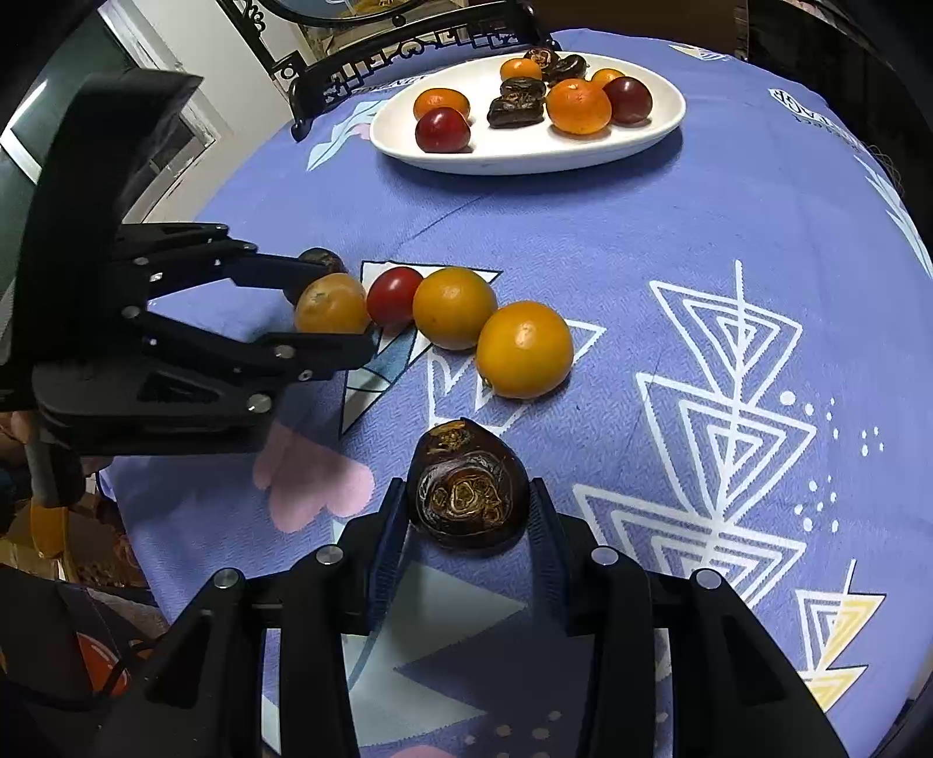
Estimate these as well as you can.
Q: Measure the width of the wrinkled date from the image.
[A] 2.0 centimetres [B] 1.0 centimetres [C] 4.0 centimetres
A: C
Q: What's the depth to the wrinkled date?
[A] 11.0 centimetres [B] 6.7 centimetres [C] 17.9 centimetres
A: A
